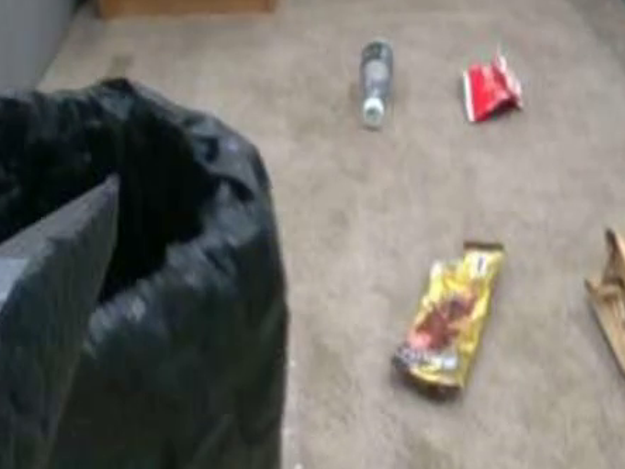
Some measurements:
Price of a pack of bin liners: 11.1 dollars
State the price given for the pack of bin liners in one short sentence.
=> The pack of bin liners costs 11.1 dollars.
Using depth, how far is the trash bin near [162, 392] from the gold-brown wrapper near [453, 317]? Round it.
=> About 46 centimetres
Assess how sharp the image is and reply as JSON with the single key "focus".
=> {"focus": "soft and slightly blurry"}
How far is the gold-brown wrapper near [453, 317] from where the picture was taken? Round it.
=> About 75 centimetres
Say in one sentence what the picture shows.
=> The picture shows a bin with a black liner beside several pieces of litter on a floor.
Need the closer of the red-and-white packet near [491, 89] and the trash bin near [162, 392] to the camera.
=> The trash bin
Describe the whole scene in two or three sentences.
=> A bin lined with a black plastic bag stands on the left of a beige-grey floor, with a dark pointed piece, probably part of the gripper, in front of it. Scattered on the floor are a bottle, a crumpled red and white packet, a yellow wrapper and a brown papery item cut off by the right edge.
